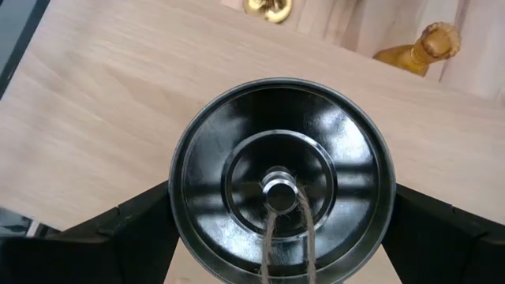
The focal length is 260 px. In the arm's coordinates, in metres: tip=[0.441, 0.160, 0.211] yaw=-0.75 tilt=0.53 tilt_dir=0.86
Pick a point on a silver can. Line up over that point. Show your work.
Silver can: pixel (283, 202)
Where the gripper would land: (278, 189)
Gap right in the picture ~ -0.002 m
Gap up in the picture ~ -0.004 m
Picture right, in the arm's axes = (cos(yaw), sin(yaw)) = (cos(-0.75), sin(-0.75)) = (0.732, -0.682)
Picture up, in the arm's axes = (-sin(yaw), cos(yaw)) = (0.682, 0.732)
Move = gap right * picture right + gap up * picture up = -0.002 * (0.732, -0.682) + (-0.004) * (0.682, 0.732) = (-0.004, -0.002) m
New position = tip + move = (0.441, 0.160) + (-0.004, -0.002) = (0.437, 0.158) m
Length of the move = sqrt((-0.004)**2 + (-0.002)**2) = 0.004 m
Already lined up (within 0.02 m)? 0.004 < 0.02, so yes
